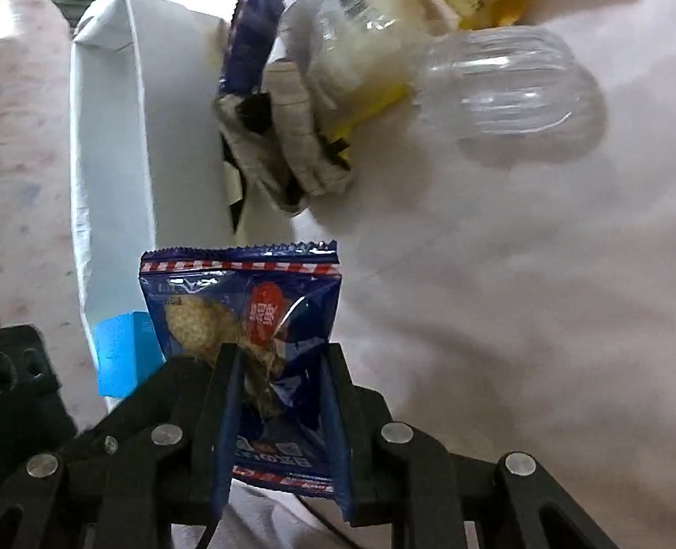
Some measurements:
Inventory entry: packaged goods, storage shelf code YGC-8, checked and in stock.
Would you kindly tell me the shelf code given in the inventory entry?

YGC-8

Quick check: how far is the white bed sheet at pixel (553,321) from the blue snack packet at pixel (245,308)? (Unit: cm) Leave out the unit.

11

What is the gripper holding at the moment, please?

A dark blue snack packet

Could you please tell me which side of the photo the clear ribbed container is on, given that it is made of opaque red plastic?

It's on the right, but it's clear and colourless, not red.

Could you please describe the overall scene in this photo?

A black two-fingered gripper holds a shiny, dark blue packet above a pale cloth surface. A white box-like object and a bright blue item are on the left, while a grey fabric item, some plastic packaging and a clear ribbed plastic container are near the top.

